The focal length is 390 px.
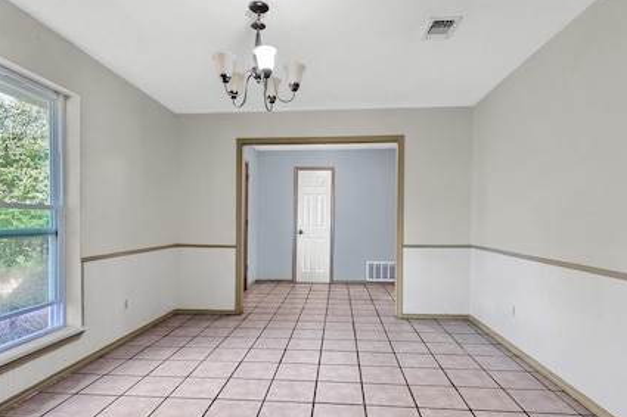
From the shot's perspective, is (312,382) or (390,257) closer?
(312,382)

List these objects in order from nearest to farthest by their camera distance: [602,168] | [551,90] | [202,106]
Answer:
[602,168]
[551,90]
[202,106]

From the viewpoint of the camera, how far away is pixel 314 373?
2.89m

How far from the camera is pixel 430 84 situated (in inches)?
153

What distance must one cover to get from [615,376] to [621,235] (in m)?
0.79

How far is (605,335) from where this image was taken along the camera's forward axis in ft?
7.47

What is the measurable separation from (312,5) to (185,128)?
2.85m

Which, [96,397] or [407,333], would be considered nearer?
[96,397]

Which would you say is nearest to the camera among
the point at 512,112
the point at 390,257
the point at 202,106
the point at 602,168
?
the point at 602,168

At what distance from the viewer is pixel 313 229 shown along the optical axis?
7238 mm

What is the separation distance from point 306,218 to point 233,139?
280cm

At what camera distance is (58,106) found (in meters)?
2.94

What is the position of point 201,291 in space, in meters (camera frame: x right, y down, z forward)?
(-1.40, 1.03, 4.76)

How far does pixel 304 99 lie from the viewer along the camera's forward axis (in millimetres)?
4316

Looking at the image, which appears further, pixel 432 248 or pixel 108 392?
pixel 432 248

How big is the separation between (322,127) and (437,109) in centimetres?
134

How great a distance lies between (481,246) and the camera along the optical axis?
14.0 feet

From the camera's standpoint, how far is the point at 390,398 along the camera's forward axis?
8.21 feet

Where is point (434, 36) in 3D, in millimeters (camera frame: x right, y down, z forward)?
(858, -1224, 2882)

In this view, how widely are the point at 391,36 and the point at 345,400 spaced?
252 cm

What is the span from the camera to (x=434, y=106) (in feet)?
15.1

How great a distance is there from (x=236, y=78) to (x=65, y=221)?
171cm

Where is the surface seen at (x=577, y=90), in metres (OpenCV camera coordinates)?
(1.70, -0.76, 2.62)
